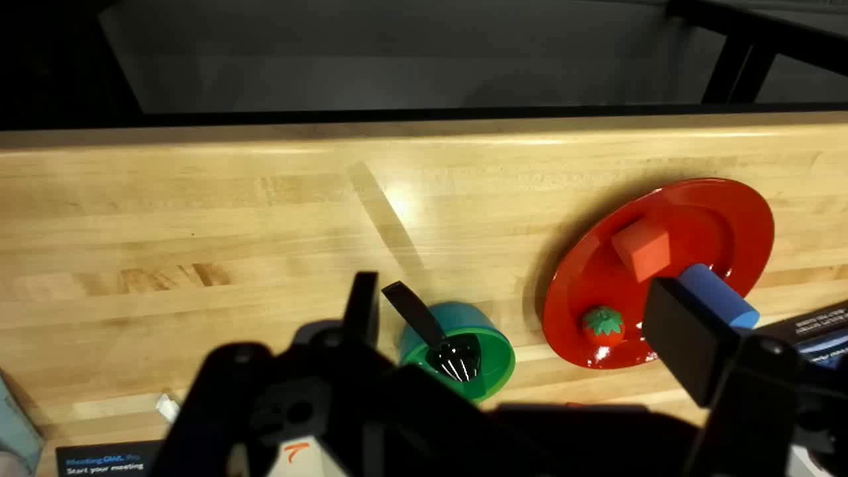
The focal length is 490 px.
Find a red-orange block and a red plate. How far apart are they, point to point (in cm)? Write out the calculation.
Red-orange block: at (640, 242), depth ≈ 44.7 cm
Red plate: at (713, 212), depth ≈ 49.6 cm
Gap across the image ≈ 10.2 cm
Depth gap = 49.6 - 44.7 = 4.9 cm
Straight-line distance = sqrt(gap across the image^2 + depth gap^2) = sqrt(10.2^2 + 4.9^2) = 11.3 cm
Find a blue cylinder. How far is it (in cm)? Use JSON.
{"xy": [702, 282], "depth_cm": 51.3}
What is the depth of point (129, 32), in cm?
122.8
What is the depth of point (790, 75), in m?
1.613
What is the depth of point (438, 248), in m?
0.452
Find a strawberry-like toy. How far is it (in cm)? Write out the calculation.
Location: (601, 320)
Edge pixels: (583, 326), (623, 326)
Size in pixels = 623 - 583 = 40 px
Actual size ≈ 4.2 cm
Depth = focal length * actual size / size in pixels = 490 * 4.2 / 40 = 51.5 cm
